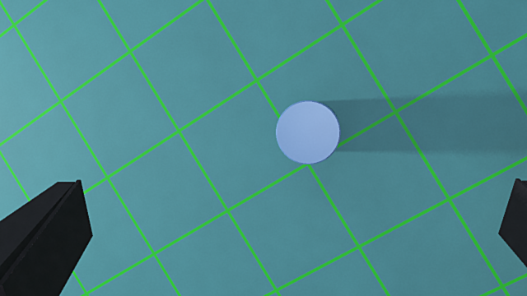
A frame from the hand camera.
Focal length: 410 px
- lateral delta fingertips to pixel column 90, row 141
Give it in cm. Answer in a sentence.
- The side-to-side move that centers the gripper on pixel column 90, row 141 is 9.8 cm left.
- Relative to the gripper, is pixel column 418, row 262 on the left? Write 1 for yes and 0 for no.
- 0
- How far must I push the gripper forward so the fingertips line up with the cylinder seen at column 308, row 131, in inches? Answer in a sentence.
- Moving straight along its axis, the tool tip reaches the level of the cylinder seen at column 308, row 131 after 2.5 in.
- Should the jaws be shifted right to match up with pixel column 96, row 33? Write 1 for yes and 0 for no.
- 0
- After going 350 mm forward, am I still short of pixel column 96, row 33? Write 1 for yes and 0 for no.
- 0
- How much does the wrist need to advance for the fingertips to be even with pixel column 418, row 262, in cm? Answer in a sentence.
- In the pointing direction, the distance still to close between the jaws and pixel column 418, row 262 is 7.5 cm.
